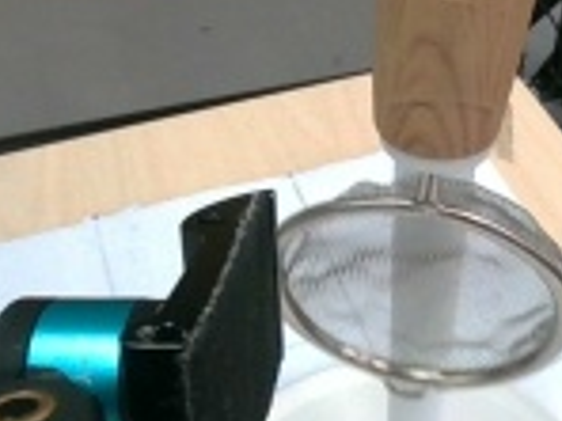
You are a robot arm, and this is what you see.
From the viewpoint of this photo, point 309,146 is 591 mm away.
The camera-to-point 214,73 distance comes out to 1668 mm.
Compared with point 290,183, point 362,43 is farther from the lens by 1168 mm.
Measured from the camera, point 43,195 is 578 mm away.
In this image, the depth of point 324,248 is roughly 196 mm.
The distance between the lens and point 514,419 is 409 mm.
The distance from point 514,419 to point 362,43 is 1388 mm.
